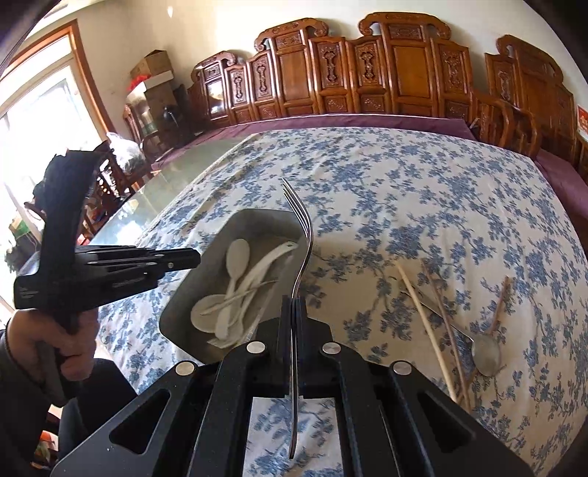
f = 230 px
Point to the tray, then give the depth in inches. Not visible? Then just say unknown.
(254, 220), 13.0 inches
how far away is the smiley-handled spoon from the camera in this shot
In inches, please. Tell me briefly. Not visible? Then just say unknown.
unknown
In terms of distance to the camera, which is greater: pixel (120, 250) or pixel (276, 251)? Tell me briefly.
Of the pair pixel (120, 250) and pixel (276, 251), the one farther out is pixel (276, 251).
